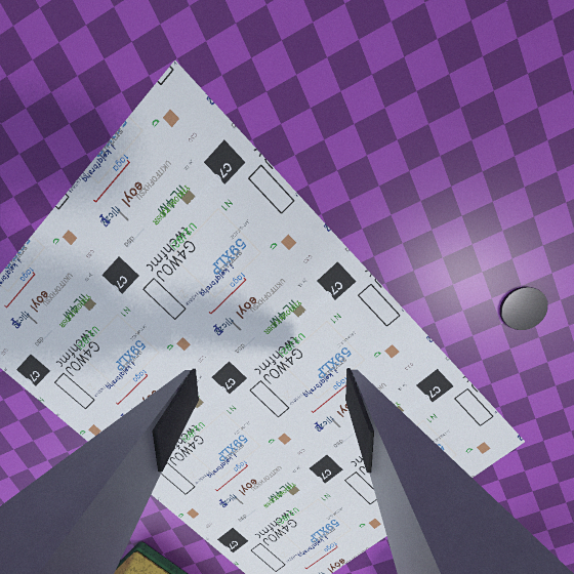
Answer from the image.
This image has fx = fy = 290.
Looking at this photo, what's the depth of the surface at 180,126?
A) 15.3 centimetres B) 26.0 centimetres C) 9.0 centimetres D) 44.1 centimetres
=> A
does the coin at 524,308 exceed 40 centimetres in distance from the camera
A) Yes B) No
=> B
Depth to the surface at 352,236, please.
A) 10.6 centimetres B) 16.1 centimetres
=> B
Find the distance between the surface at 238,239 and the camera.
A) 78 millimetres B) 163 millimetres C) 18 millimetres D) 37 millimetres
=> B
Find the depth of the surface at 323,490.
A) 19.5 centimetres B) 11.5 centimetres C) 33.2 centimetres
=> A
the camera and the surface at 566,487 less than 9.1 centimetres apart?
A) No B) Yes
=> A
